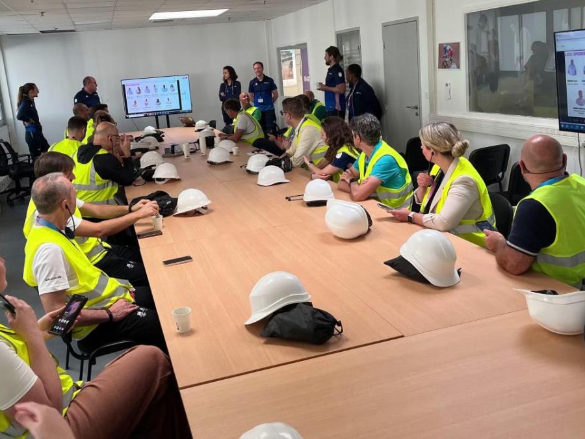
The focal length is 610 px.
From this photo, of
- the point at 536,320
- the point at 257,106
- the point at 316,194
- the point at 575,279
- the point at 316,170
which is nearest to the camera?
the point at 536,320

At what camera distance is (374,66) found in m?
9.23

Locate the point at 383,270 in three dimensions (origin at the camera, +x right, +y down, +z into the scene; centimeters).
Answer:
(43, 24, 292)

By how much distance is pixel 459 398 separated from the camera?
179cm

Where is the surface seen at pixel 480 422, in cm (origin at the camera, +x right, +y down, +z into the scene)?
(51, 55, 167)

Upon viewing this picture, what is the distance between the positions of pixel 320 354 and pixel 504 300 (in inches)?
33.0

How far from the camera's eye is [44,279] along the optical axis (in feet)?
8.85

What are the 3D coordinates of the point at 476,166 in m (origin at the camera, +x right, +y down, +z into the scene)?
(1.73, -0.50, 5.82)

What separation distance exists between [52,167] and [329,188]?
1836 millimetres

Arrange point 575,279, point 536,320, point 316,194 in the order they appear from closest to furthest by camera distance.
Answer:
point 536,320 → point 575,279 → point 316,194

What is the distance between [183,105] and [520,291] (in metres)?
12.7

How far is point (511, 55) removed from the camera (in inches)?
251

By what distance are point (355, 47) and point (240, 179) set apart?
5264 millimetres

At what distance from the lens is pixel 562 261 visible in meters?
2.69

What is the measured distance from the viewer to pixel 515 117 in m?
6.35

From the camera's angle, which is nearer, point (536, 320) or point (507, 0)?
point (536, 320)

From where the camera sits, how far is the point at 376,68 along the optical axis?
30.0ft

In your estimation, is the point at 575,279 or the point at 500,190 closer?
the point at 575,279

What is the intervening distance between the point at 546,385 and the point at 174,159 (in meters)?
5.82

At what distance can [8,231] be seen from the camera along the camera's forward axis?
24.7ft

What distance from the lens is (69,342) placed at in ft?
9.52

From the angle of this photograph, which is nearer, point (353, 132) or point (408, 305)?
point (408, 305)

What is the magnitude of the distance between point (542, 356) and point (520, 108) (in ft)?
15.9
